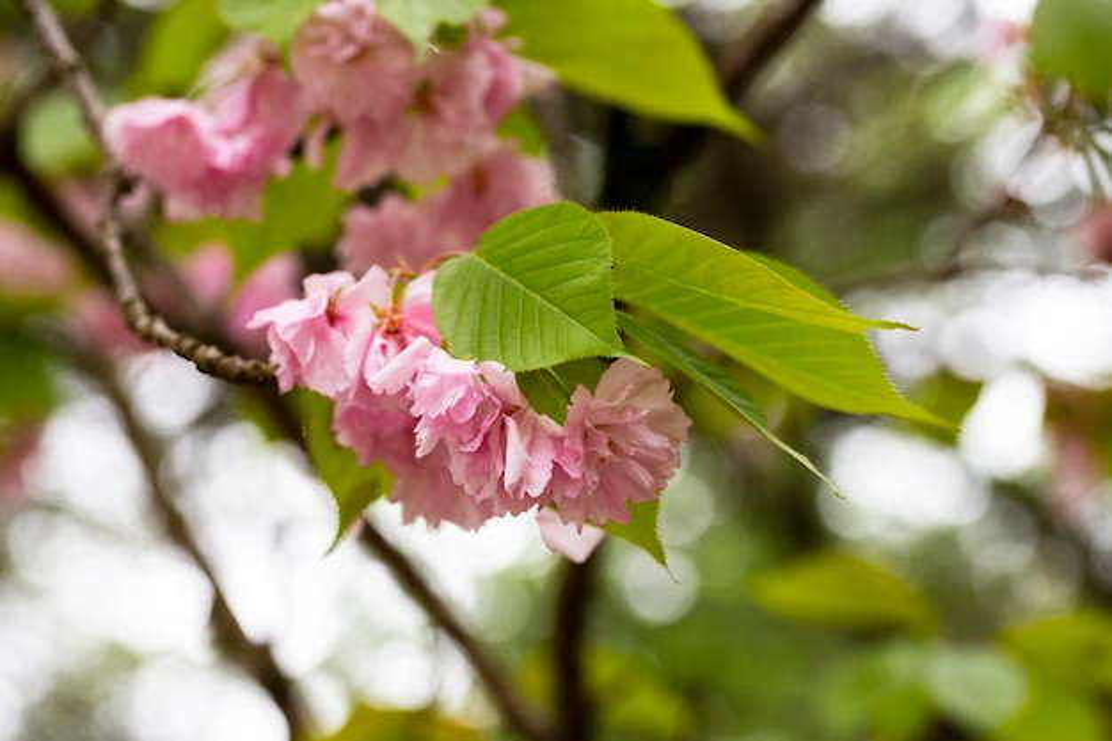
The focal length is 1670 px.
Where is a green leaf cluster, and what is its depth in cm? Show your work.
Pixel: (668, 302)
Edges: (441, 267), (945, 423)
Apparent span = sqrt((945 - 441)^2 + (423 - 267)^2) = 528 px
Actual span ≈ 12.3 cm
Distance from the camera = focal length * actual span / apparent span = 1670 * 12.3 / 528 = 38.9 cm
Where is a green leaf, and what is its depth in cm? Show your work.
Pixel: (755, 317)
Edges: (599, 217), (947, 423)
Apparent span = sqrt((947 - 599)^2 + (423 - 217)^2) = 404 px
Actual span ≈ 9.8 cm
Distance from the camera = focal length * actual span / apparent span = 1670 * 9.8 / 404 = 40.5 cm
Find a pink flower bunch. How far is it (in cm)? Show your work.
Pixel: (468, 413)
Edges: (251, 324), (659, 487)
Apparent span = sqrt((659 - 251)^2 + (487 - 324)^2) = 439 px
Actual span ≈ 10.4 cm
Distance from the camera = focal length * actual span / apparent span = 1670 * 10.4 / 439 = 39.6 cm
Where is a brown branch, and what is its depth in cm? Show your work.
Pixel: (150, 317)
Edges: (29, 0), (260, 384)
Apparent span = sqrt((260 - 29)^2 + (384 - 0)^2) = 448 px
Actual span ≈ 12.5 cm
Distance from the camera = focal length * actual span / apparent span = 1670 * 12.5 / 448 = 46.6 cm
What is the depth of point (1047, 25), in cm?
54.2
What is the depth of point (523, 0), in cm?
52.2
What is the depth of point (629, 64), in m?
0.548
